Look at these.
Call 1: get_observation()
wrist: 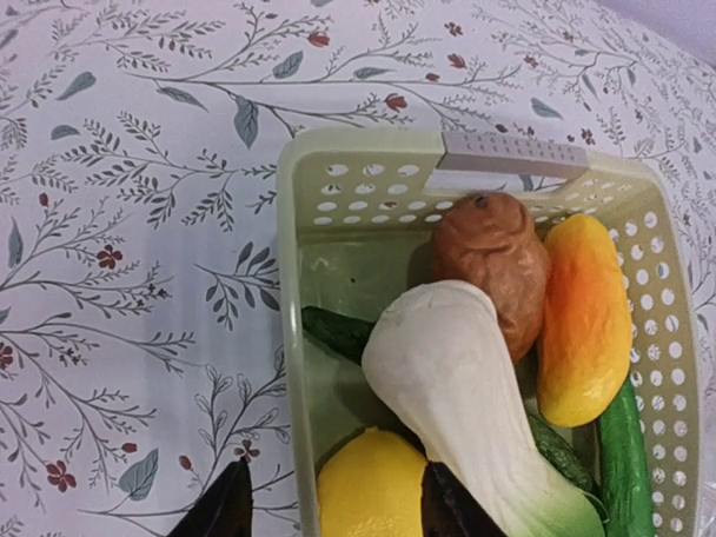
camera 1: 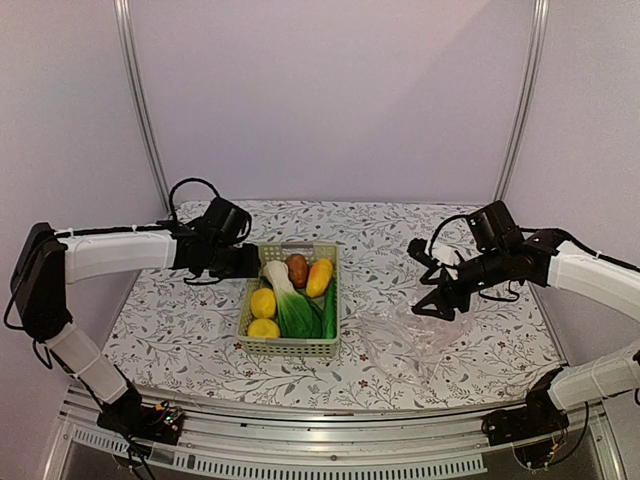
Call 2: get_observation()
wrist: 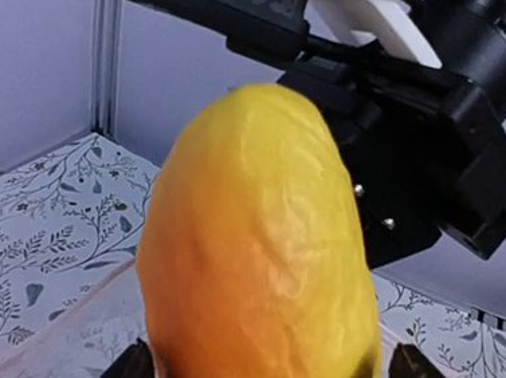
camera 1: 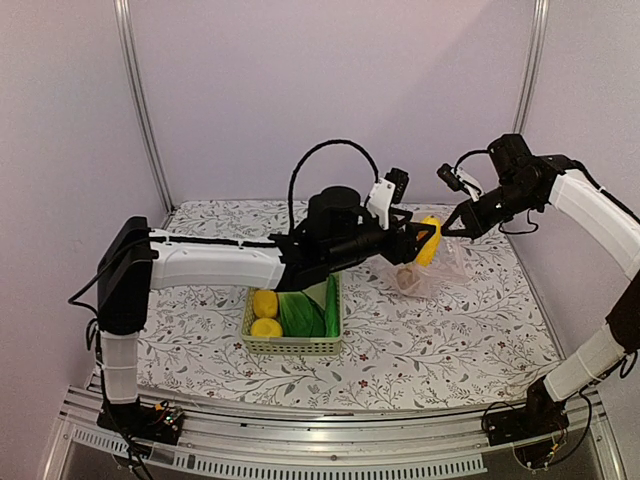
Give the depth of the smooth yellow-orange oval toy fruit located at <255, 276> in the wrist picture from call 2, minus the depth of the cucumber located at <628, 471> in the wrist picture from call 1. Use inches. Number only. -3.3
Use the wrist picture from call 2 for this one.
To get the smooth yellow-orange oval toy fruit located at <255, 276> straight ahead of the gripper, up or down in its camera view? up
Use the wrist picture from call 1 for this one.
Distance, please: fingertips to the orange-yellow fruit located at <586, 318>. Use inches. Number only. 5.9
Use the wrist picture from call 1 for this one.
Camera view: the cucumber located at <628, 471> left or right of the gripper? right
